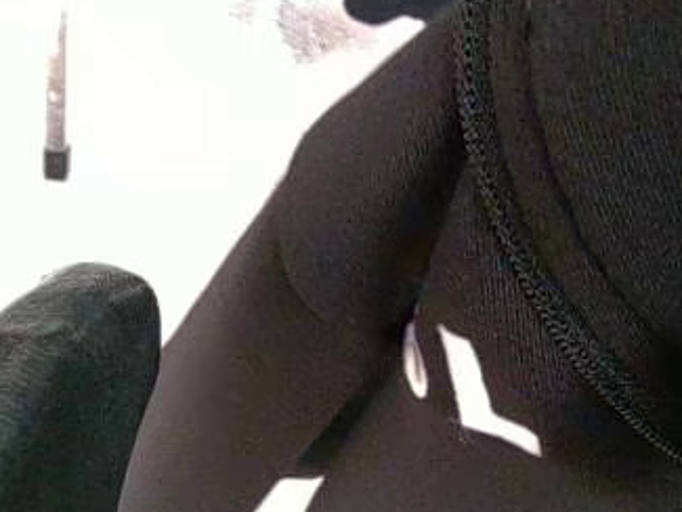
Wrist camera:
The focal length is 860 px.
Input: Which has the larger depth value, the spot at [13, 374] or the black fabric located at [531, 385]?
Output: the black fabric located at [531, 385]
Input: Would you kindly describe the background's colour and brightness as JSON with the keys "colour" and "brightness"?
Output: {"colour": "white", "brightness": "very bright"}
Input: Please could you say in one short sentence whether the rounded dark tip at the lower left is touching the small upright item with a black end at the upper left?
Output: No, the rounded dark tip is not touching that small item, as there is a bright gap between them.
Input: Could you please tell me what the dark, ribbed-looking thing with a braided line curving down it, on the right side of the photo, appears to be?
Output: Black fabric with a braided seam
